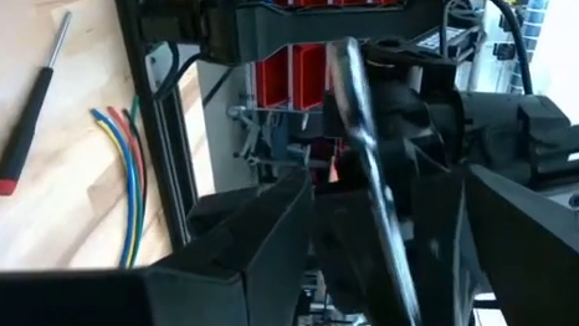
Query: From the camera's perspective, should a hand pushing the red end cap at (3, 186) sideways toward the gripper start on its left or right side?
Result: left
Query: Which direction, left or right, do you sweep the red end cap at (3, 186) to get it farther from the gripper, as the camera sees it?
Result: left
